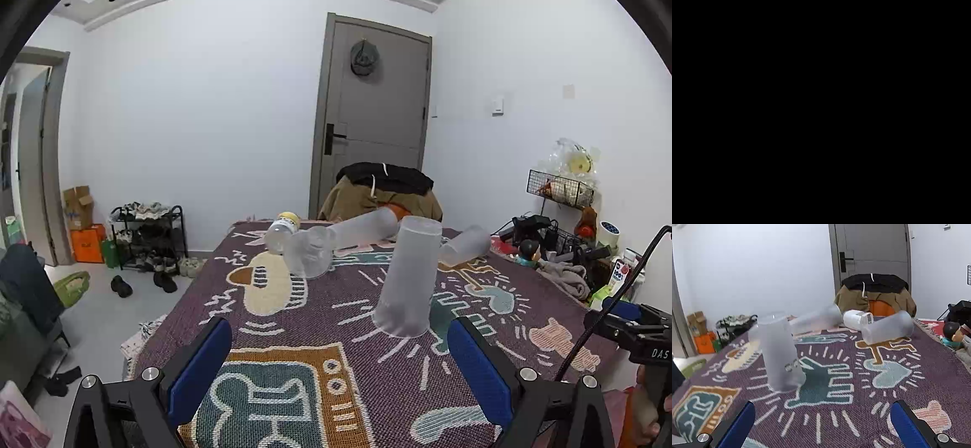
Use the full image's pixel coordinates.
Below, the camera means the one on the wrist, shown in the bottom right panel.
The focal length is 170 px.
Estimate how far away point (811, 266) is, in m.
1.711
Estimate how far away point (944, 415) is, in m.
0.224
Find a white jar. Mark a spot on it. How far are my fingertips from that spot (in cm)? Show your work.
Where the fingertips would meet: at (823, 401), depth ≈ 12.9 cm
White jar: at (856, 320), depth ≈ 54.5 cm
Forward = object depth - fingertip depth = 54.5 - 12.9 = 41.6 cm
Right of the fingertips ≈ 11.3 cm
Down from the fingertips ≈ -14.8 cm
Straight-line distance = sqrt(forward^2 + right^2 + down^2) = sqrt(41.6^2 + 11.3^2 + (-14.8)^2) = 45.6 cm
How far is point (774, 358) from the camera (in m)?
0.312
